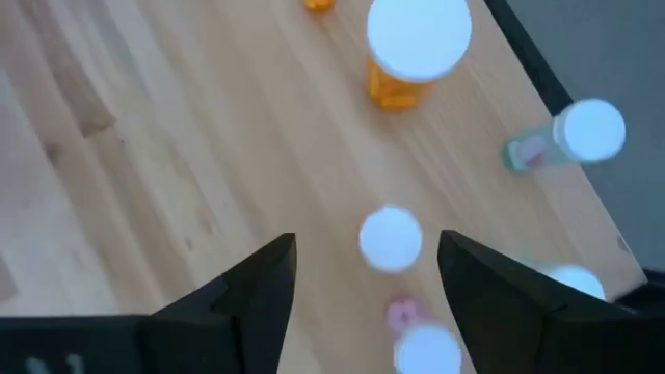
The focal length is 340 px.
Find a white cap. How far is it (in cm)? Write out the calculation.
Position in the image: (392, 238)
Edge pixels: (390, 207), (390, 272)
Apparent size = 272 - 207 = 65 px
Physical size ≈ 2.8 cm
Depth = focal length * physical size / apparent size = 340 * 2.8 / 65 = 14.6 cm
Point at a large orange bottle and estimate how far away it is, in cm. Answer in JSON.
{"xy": [418, 47], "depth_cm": 14.3}
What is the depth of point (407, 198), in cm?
20.3
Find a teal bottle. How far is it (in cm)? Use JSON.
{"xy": [566, 140], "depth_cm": 14.6}
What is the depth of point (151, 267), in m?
0.349
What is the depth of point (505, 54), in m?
0.208
